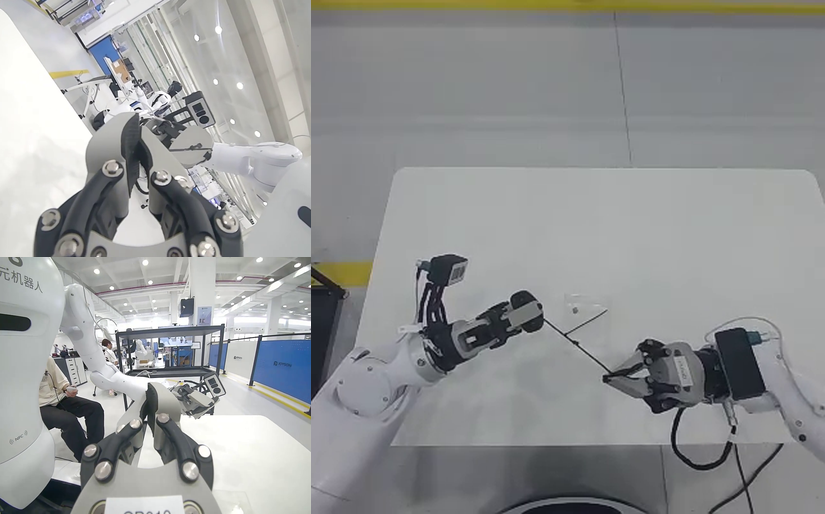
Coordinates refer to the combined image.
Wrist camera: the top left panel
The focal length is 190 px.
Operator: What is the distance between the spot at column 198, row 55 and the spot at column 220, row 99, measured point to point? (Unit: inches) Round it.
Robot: around 61 inches
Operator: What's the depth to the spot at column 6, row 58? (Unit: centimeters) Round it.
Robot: around 44 centimeters
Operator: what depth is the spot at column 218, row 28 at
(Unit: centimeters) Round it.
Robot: around 443 centimeters
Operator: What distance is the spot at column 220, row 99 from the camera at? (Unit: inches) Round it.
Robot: around 242 inches
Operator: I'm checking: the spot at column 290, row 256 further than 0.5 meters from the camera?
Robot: no
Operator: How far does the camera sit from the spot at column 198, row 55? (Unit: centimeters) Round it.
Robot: around 580 centimeters
